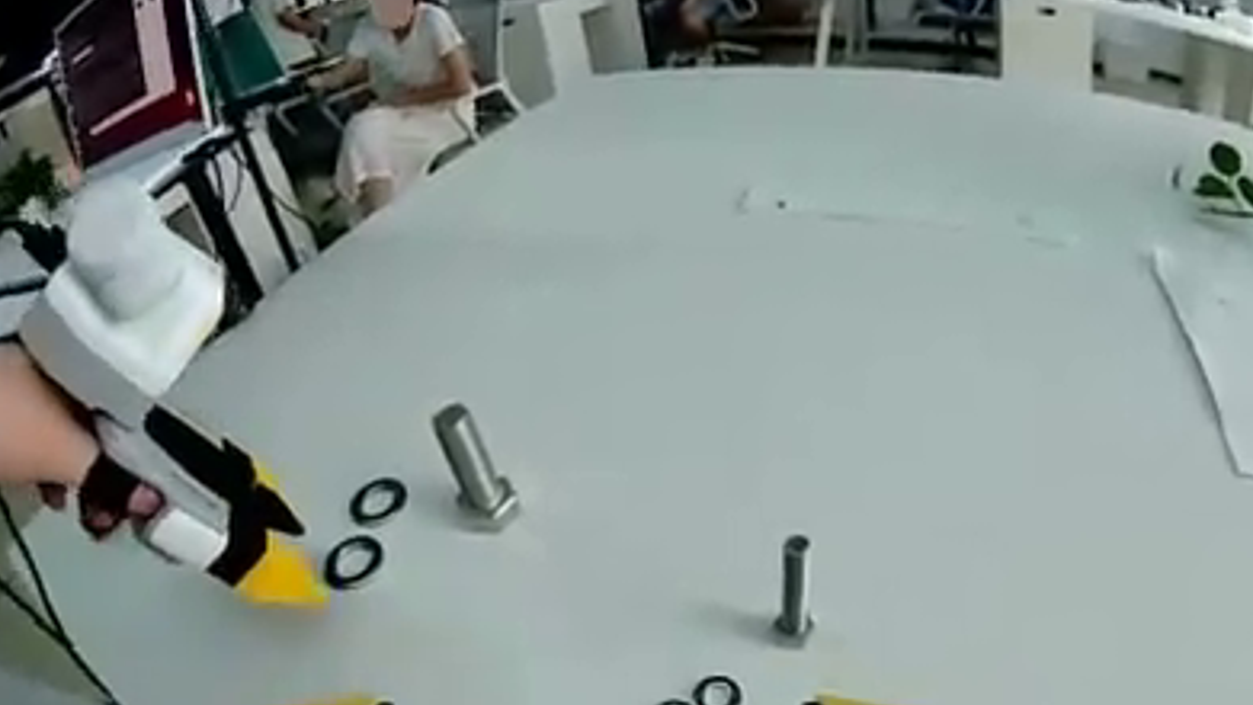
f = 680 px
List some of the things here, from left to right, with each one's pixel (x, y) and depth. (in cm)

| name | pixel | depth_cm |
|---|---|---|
| metal bolt | [485, 495] | 33.8 |
| metal bolt | [793, 623] | 25.5 |

